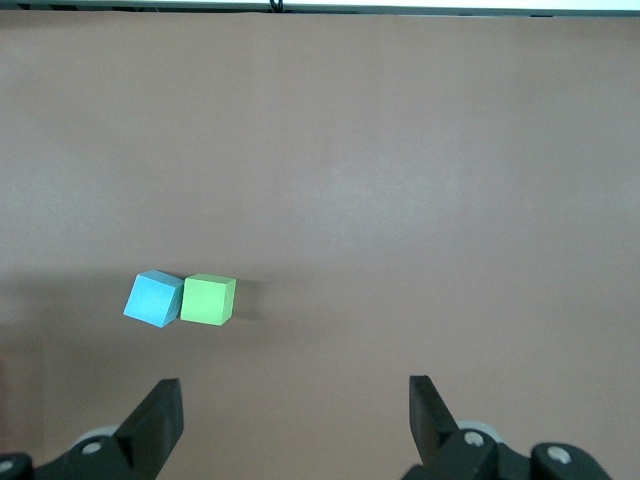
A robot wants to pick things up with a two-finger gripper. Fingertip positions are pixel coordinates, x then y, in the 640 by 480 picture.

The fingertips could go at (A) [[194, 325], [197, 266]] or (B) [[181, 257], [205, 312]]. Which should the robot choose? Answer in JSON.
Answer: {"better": "A", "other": "finger_hits_object"}

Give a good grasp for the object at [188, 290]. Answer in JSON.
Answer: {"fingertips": [[208, 326], [213, 269]]}

